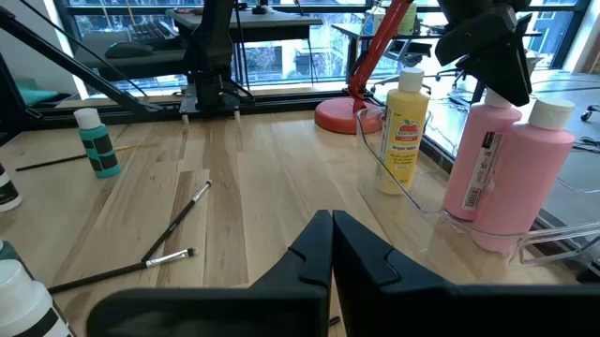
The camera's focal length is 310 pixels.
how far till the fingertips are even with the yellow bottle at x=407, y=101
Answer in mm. 260 mm
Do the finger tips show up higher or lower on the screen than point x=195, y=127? lower
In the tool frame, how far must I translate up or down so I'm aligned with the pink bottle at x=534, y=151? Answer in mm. 22 mm down
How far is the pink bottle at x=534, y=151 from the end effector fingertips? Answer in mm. 245 mm
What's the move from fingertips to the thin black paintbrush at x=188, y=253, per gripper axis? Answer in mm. 136 mm left, 143 mm down, 176 mm forward
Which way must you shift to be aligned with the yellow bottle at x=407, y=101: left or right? right
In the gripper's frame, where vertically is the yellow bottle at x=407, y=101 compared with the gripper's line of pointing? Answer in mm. 6 mm up
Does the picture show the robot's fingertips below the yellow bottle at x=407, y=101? yes
